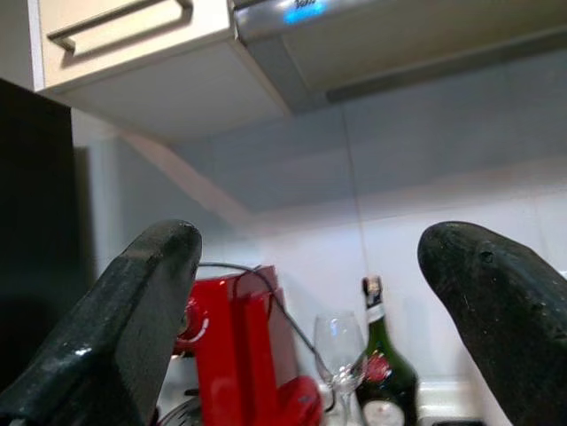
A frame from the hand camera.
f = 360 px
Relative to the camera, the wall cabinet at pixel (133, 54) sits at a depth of 0.443 meters.
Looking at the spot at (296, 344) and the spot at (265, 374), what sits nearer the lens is the spot at (265, 374).
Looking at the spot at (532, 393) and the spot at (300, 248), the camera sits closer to the spot at (532, 393).
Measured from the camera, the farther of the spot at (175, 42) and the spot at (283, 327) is the spot at (283, 327).
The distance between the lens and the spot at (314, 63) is 0.554 meters.
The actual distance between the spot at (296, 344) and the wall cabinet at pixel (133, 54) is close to 0.501 meters.
